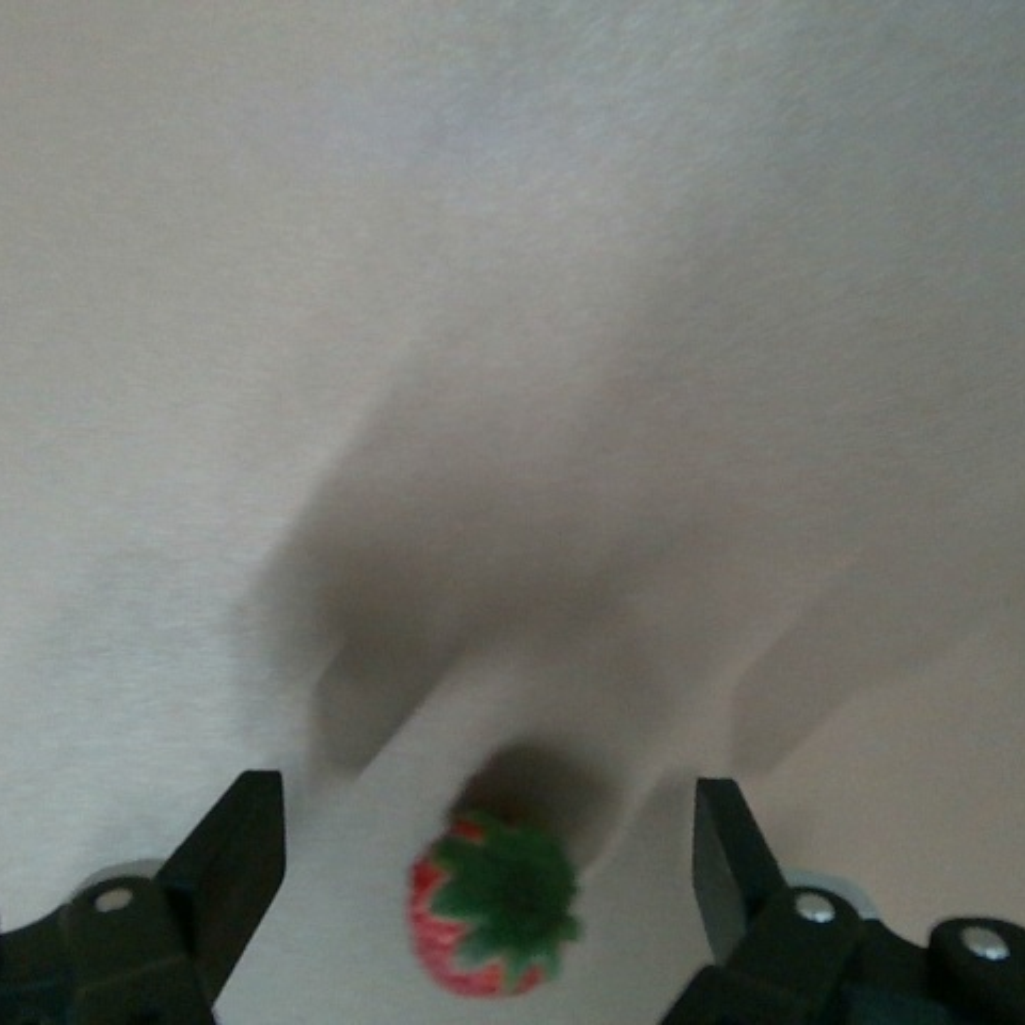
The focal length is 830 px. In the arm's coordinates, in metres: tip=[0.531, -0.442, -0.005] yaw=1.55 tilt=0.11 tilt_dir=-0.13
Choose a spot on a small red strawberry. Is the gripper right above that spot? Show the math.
Small red strawberry: at (494, 885)
Spot straight below the gripper: (488, 834)
Error right in the picture ≈ 0.003 m
Error up in the picture ≈ -0.001 m
Picture right, in the arm's axes = (cos(yaw), sin(yaw)) = (cos(1.55), sin(1.55)) = (0.021, 1.000)
Picture up, in the arm's axes = (-sin(yaw), cos(yaw)) = (-1.000, 0.021)
Move = error right × picture right + error up × picture up = 0.003 × (0.021, 1.000) + (-0.001) × (-1.000, 0.021) = (0.001, 0.003) m
Goal = tip + move = (0.531, -0.442) + (0.001, 0.003) = (0.532, -0.439) m
Distance to move = √(0.001² + 0.003²) = 0.003 m
Lined up (within 0.02 m)? 0.003 < 0.02, so yes
